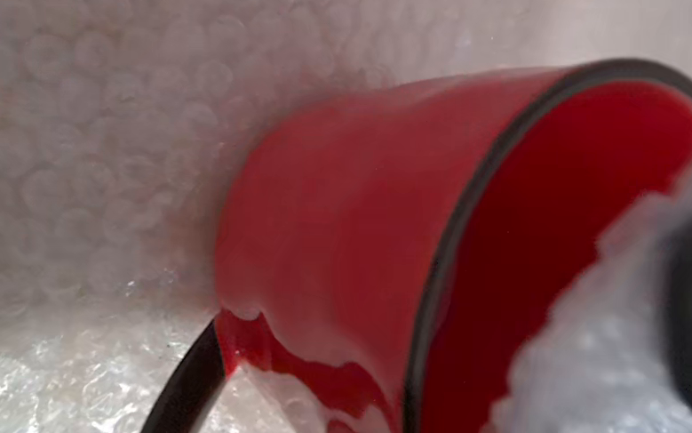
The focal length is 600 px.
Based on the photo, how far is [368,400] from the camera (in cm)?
8.8

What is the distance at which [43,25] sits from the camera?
0.403 ft

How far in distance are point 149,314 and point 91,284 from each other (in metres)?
0.016

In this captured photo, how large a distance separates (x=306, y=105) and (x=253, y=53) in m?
0.020

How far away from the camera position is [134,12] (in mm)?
133

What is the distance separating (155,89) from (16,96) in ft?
0.103

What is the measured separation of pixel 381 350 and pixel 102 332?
84 millimetres

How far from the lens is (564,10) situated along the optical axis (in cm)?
21.2

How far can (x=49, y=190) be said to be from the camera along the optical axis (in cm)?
12.8

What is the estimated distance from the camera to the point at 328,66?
6.44 inches

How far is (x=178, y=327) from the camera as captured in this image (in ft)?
0.492

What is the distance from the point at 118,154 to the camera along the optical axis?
13.6 centimetres

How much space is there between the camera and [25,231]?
0.127m

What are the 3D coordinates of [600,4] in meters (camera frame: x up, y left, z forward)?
(0.072, -0.091, 0.222)

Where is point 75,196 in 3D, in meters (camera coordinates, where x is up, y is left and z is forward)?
(0.005, 0.063, 0.132)

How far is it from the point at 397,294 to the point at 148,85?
8.6cm

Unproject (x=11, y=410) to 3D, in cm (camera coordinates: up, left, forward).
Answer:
(-4.1, 7.6, 13.1)
